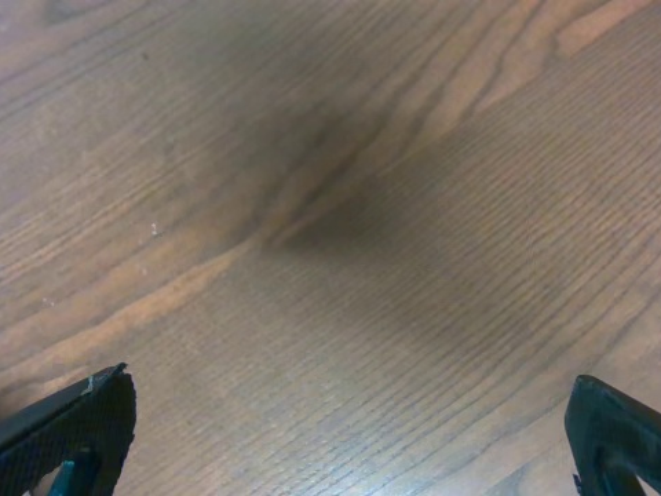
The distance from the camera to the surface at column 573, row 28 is 293 millimetres.
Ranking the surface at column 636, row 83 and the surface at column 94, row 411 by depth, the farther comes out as the surface at column 636, row 83.
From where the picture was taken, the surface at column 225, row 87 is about 317 millimetres away.
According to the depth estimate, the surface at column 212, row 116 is 313 millimetres from the camera.
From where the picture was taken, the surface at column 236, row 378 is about 268 millimetres away.
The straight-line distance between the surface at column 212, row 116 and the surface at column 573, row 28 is 253 millimetres.
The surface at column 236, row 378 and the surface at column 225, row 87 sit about 198 millimetres from each other.
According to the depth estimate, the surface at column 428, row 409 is 249 millimetres from the camera.
